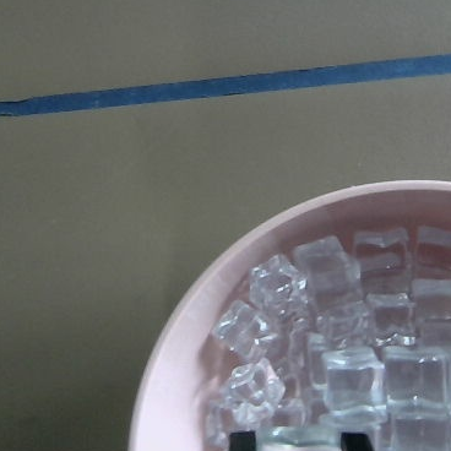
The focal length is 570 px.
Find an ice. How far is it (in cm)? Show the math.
Position in the image: (443, 251)
Opposite edges: (440, 277), (446, 231)
Size in pixels = sqrt((446 - 440)^2 + (277 - 231)^2) = 46 px
Actual size ≈ 2.0 cm
Distance from the camera = focal length * actual size / size in pixels = 570 * 2.0 / 46 = 24.8 cm
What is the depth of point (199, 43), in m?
0.313
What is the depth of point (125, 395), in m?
0.300
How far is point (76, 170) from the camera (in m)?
0.316
